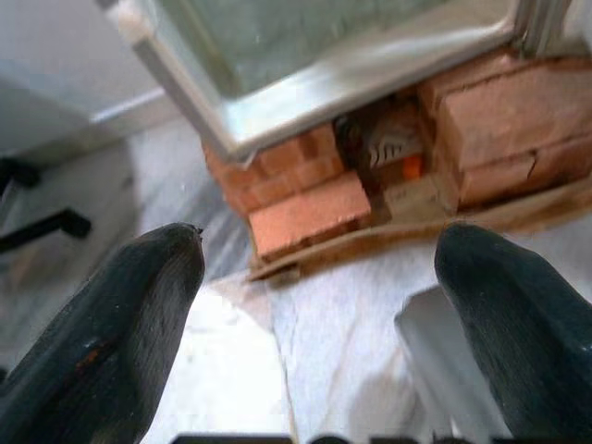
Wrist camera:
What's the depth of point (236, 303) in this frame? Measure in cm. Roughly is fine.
Close to 68 cm.
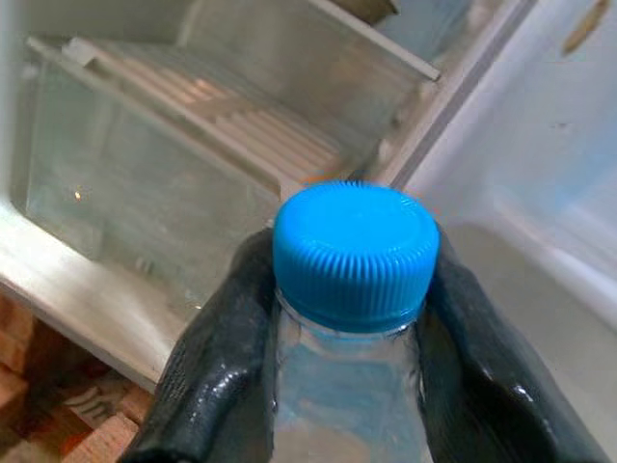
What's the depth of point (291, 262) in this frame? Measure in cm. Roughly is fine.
Close to 7 cm.
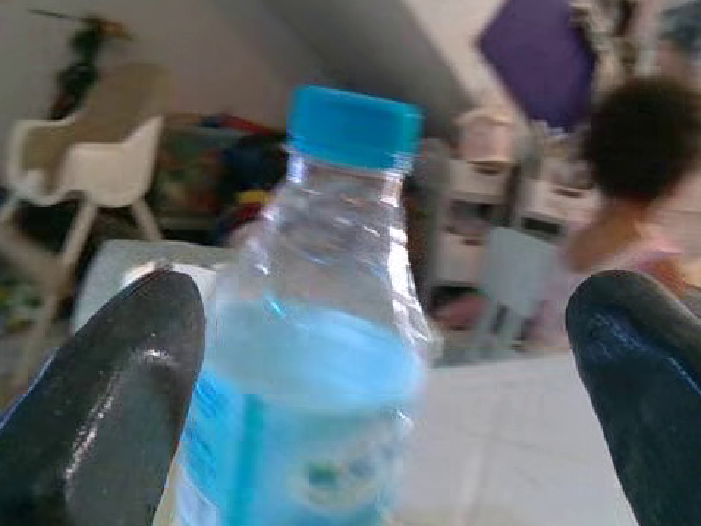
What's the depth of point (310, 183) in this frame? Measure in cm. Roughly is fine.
Close to 15 cm.
